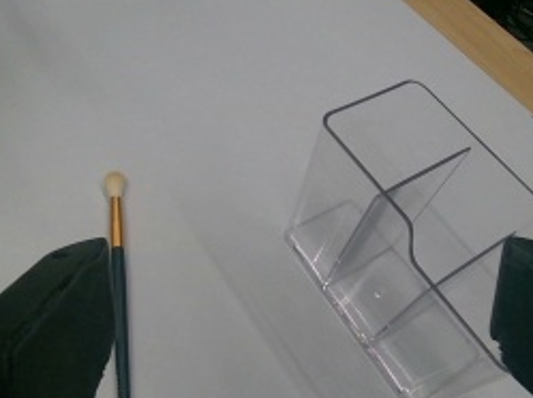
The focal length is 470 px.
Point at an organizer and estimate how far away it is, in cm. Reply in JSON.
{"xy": [414, 189], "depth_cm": 21.3}
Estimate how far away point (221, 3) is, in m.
0.398
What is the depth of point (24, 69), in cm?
33.0
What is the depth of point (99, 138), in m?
0.309
